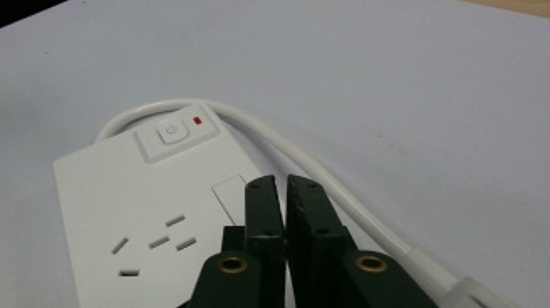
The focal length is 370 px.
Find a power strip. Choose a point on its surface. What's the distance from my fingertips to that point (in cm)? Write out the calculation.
Where the fingertips would meet: at (278, 203), depth ~ 11.2 cm
Power strip: at (151, 184), depth ~ 16.0 cm
Ahead = object depth - fingertip depth = 16.0 - 11.2 = 4.8 cm
Right of the fingertips ~ -5.1 cm
Down from the fingertips ~ -0.5 cm
Straight-line distance = sqrt(ahead**2 + right**2 + down**2) = sqrt(4.8**2 + (-5.1)**2 + (-0.5)**2) = 7.0 cm
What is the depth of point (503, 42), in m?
0.244
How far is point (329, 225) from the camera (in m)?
0.075
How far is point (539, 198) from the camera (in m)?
0.160
